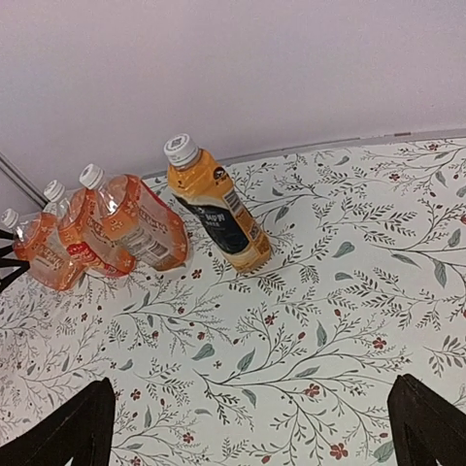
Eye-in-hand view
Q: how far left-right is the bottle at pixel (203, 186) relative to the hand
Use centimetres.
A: Taken left-right from the claw, the bottle at pixel (203, 186) is located 4.4 cm left.
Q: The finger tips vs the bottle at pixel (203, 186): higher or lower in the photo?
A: The finger tips are lower in the photo.
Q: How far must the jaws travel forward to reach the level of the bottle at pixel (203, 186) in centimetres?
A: The bottle at pixel (203, 186) lies ahead of the gripper tips, along the gripper axis, by 25.0 cm.
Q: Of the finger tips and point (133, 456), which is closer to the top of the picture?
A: The finger tips are closer to the top edge than point (133, 456).
